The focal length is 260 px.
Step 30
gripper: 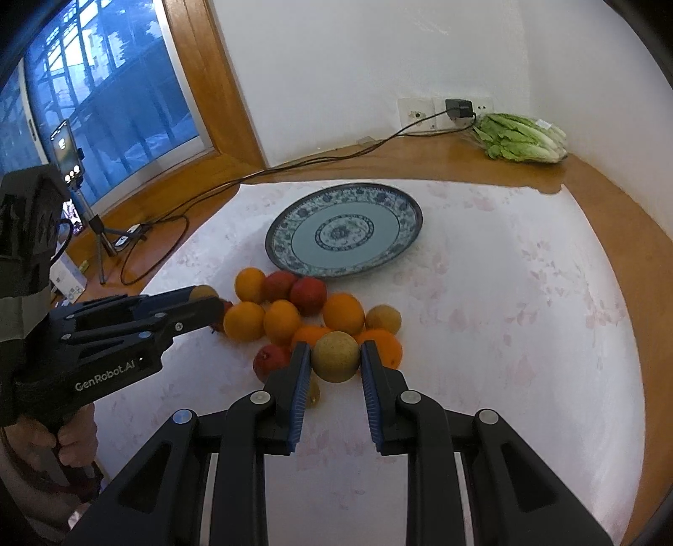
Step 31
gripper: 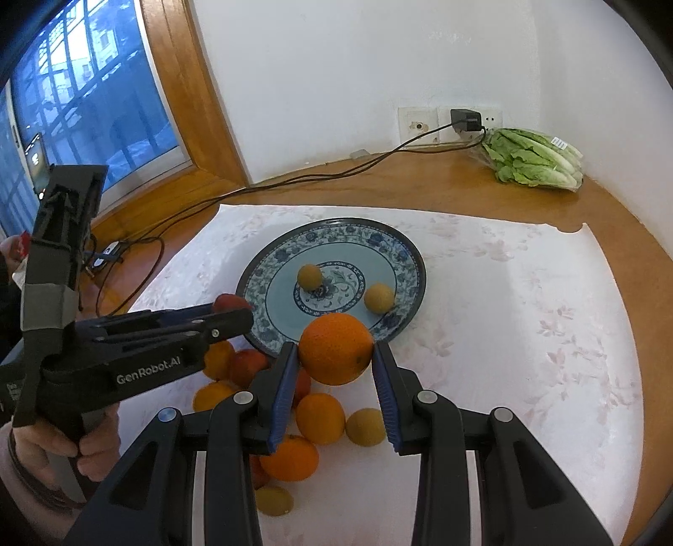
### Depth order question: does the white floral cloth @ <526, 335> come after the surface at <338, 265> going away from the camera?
No

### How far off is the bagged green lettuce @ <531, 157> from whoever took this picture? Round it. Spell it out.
Thirty centimetres

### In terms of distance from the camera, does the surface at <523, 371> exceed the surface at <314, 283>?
No

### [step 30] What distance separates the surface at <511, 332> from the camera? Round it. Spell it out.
Sixteen centimetres

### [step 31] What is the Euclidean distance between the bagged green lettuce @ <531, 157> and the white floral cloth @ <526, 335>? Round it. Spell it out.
Thirty-four centimetres

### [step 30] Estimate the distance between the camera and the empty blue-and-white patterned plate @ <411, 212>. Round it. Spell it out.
Twenty-seven centimetres

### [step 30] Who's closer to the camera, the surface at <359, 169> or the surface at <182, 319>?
The surface at <182, 319>

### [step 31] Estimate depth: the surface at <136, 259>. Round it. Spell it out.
Forty-one centimetres

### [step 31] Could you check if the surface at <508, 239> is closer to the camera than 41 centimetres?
Yes

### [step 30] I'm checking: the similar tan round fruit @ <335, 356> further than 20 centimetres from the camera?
No

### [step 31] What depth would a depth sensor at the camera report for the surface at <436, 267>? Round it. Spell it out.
Twenty-four centimetres

